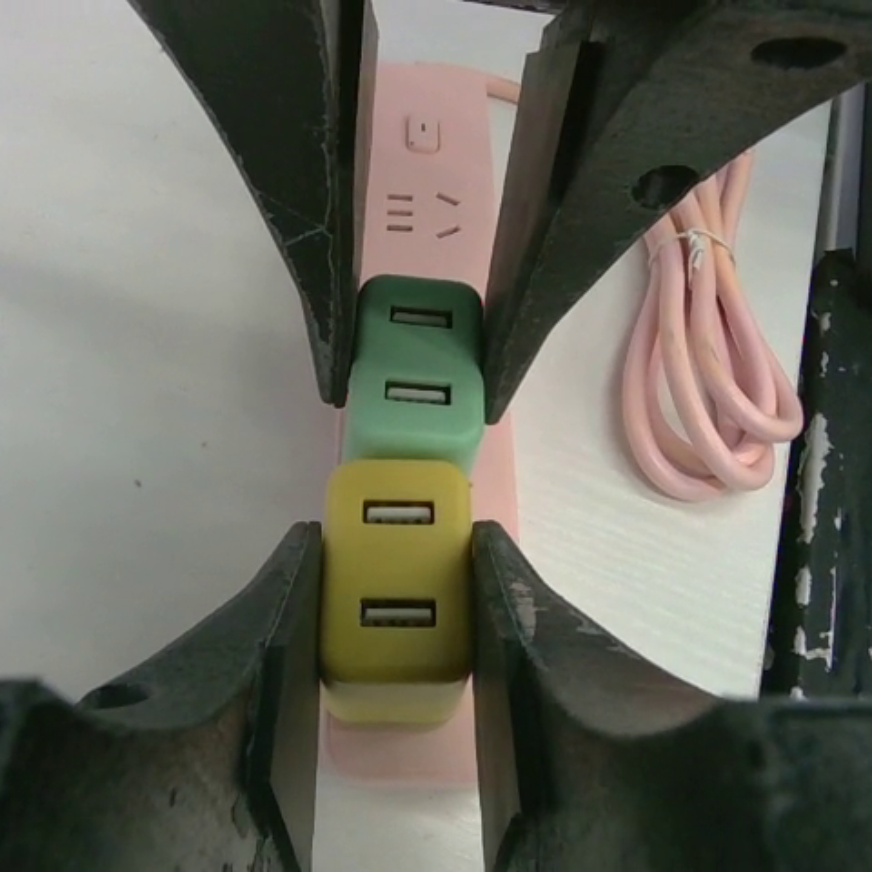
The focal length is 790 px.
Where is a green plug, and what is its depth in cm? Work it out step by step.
Pixel: (416, 373)
Edges: (354, 366), (482, 379)
Apparent span = sqrt((482 - 354)^2 + (379 - 366)^2) = 129 px
True span: about 2.4 cm
Distance = focal length * true span / apparent span = 790 * 2.4 / 129 = 14.7 cm
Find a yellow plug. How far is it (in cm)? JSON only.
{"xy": [396, 582], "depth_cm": 12.9}
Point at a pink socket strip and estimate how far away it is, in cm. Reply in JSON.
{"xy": [429, 153], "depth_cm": 24.5}
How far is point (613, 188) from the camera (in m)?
0.102
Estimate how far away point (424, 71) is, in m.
0.267
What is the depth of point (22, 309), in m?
0.234
